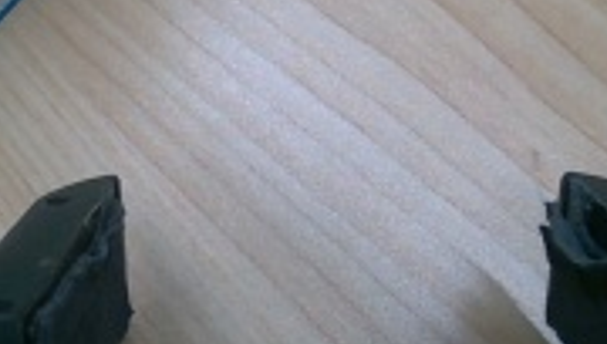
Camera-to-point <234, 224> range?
11 centimetres
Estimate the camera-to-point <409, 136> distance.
13 centimetres
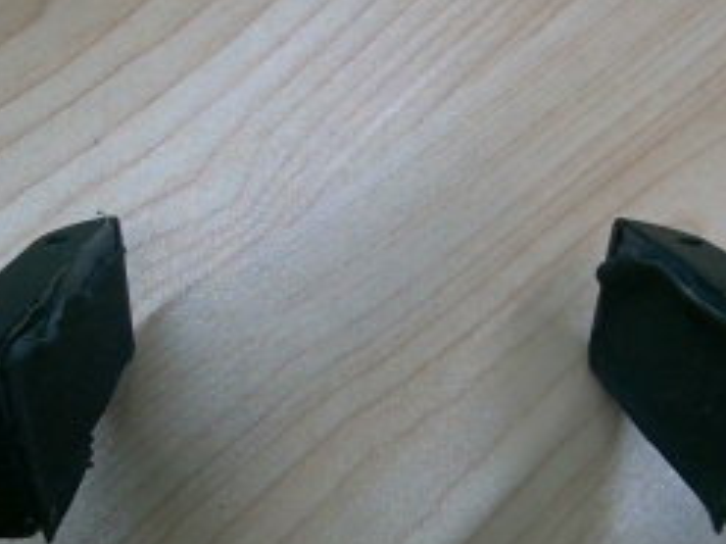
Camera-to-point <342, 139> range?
12 centimetres
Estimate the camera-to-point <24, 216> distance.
11 centimetres
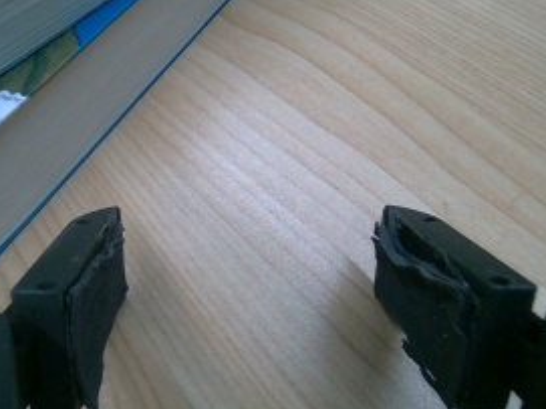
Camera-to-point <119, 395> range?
9 centimetres
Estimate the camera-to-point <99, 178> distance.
12 centimetres
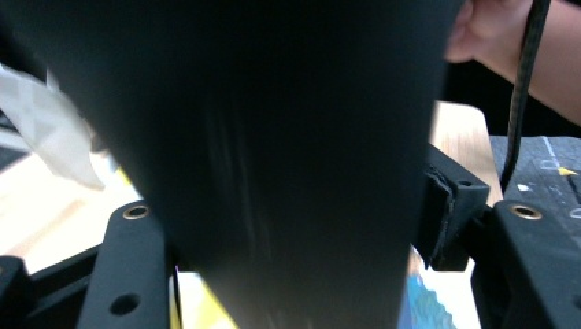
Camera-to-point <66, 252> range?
29 centimetres
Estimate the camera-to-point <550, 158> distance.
137 centimetres
